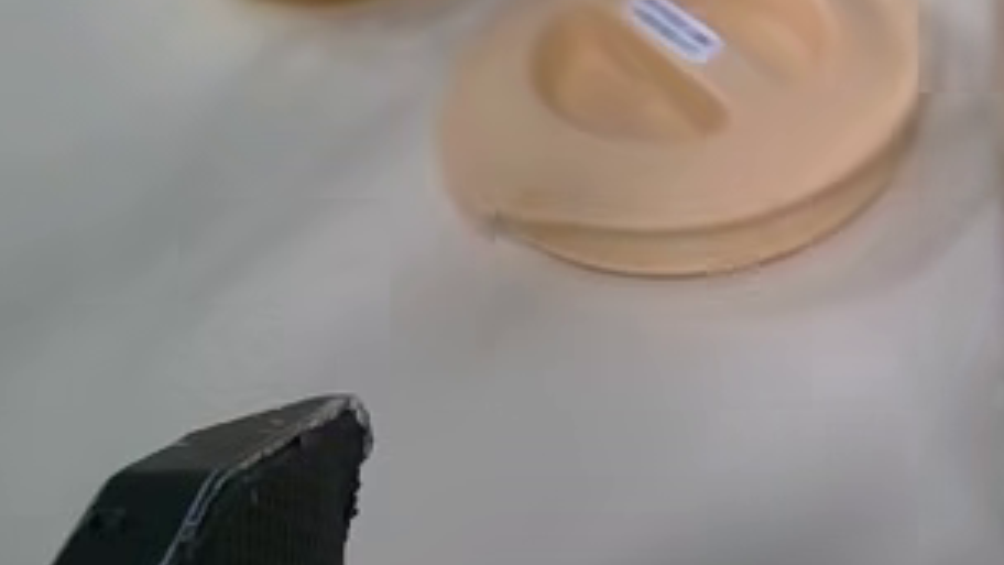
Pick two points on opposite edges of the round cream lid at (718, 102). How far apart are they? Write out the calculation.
Physical size: about 12.3 cm
Edge pixels: (450, 102), (916, 102)
Apparent size = 916 - 450 = 466 px
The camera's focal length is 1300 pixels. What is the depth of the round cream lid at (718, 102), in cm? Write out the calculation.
Depth = focal length * physical size / apparent size = 1300 * 12.3 / 466 = 34.3 cm
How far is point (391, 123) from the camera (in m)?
0.374
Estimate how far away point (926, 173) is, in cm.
33.3
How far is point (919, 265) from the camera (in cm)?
31.3
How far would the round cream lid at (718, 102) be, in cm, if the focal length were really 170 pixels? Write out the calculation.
Depth = focal length * physical size / apparent size = 170 * 12.3 / 466 = 4.5 cm
